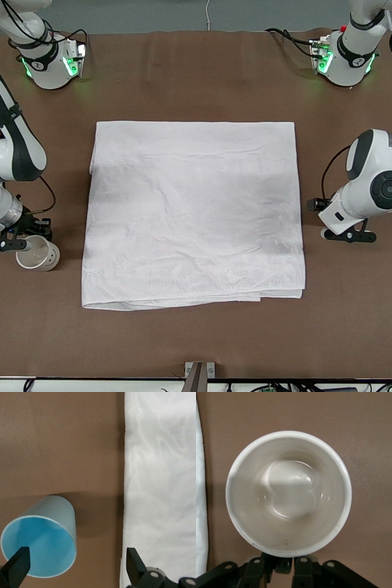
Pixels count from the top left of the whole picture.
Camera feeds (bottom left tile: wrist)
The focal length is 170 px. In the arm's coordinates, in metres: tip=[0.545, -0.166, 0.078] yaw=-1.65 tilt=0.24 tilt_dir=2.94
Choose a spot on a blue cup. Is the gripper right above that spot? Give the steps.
Blue cup: at (42, 540)
Where the gripper would land: (82, 520)
Gap right in the picture: about -0.053 m
Gap up in the picture: about -0.014 m
Picture right, in the arm's axes = (cos(yaw), sin(yaw)) = (cos(-1.65), sin(-1.65)) = (-0.079, -0.997)
Picture up, in the arm's axes = (-sin(yaw), cos(yaw)) = (0.997, -0.079)
Move = gap right * picture right + gap up * picture up = -0.053 * (-0.079, -0.997) + (-0.014) * (0.997, -0.079) = (-0.010, 0.054) m
Target = tip + move = (0.545, -0.166) + (-0.010, 0.054) = (0.535, -0.112) m
Distance to move = sqrt((-0.010)^2 + 0.054^2) = 0.055 m
Lined up (within 0.02 m)? 0.055 >= 0.02, so no
